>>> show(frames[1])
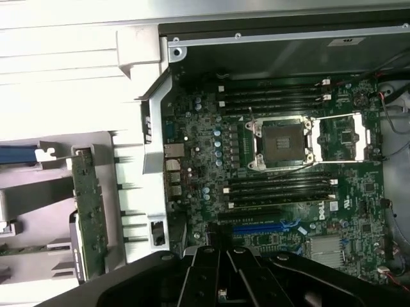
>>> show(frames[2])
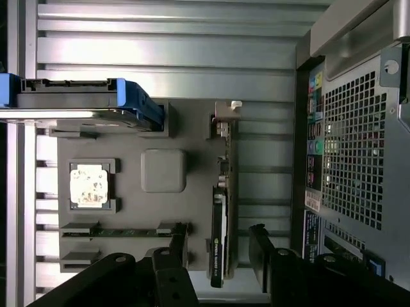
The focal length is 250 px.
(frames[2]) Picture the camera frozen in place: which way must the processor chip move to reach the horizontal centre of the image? right
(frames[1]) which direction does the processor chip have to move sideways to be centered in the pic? left
